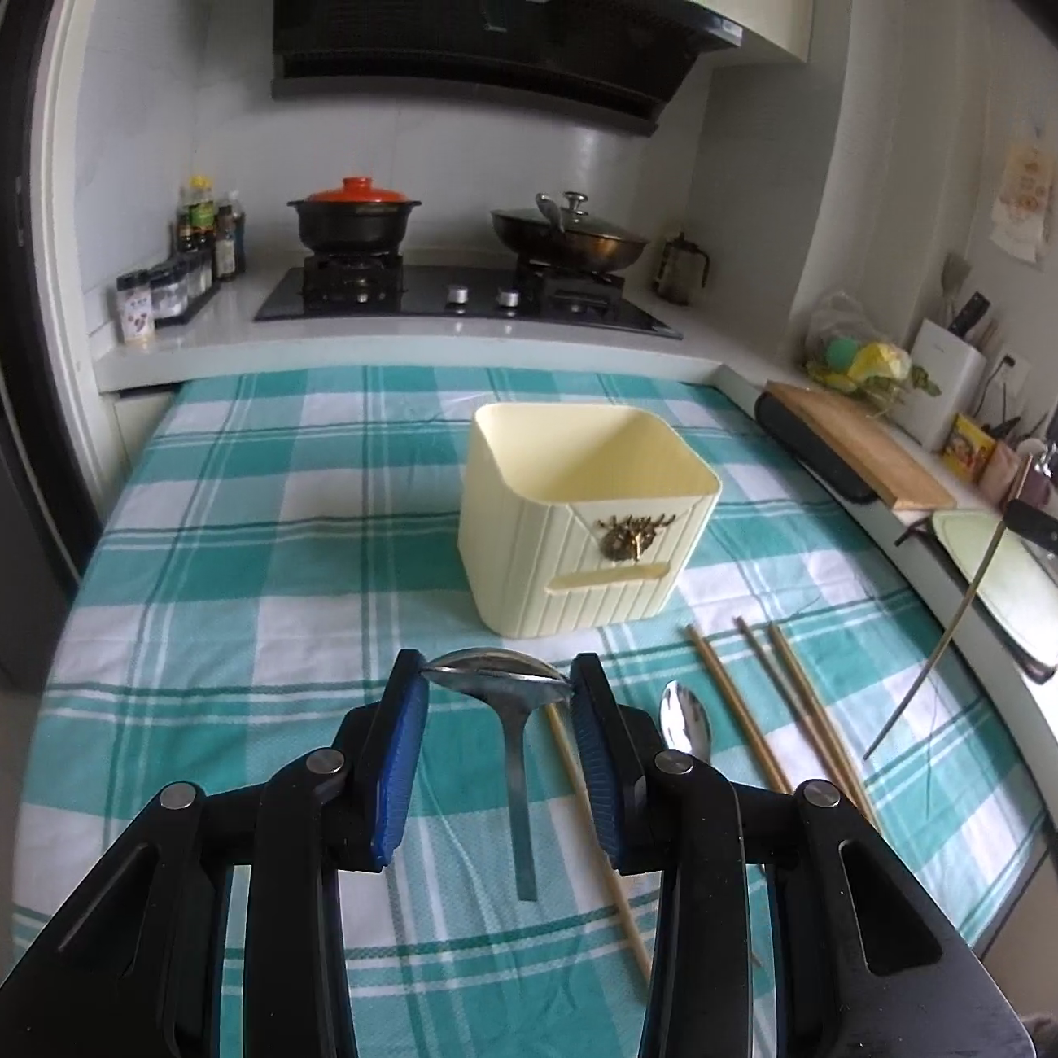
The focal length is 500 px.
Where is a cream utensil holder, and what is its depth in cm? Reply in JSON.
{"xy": [588, 504], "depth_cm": 28.9}
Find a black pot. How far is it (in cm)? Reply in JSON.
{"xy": [330, 225], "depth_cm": 71.9}
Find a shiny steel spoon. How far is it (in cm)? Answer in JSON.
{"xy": [683, 718], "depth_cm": 30.4}
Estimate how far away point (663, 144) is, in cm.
96.9
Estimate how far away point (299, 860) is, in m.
0.055
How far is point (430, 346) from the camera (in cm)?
67.1
